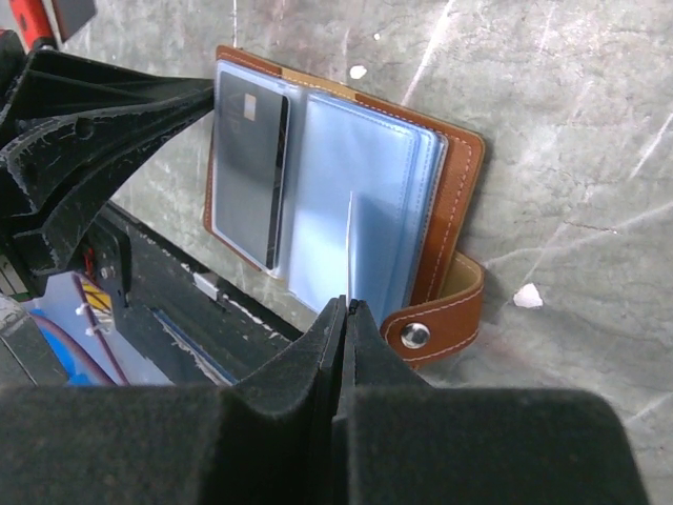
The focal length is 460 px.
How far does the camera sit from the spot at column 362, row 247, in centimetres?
18.4
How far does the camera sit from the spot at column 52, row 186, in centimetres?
17.0
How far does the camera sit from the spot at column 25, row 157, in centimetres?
15.6
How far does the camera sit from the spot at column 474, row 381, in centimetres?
17.4
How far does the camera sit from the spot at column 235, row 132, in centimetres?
22.8
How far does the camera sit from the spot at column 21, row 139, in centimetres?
15.6
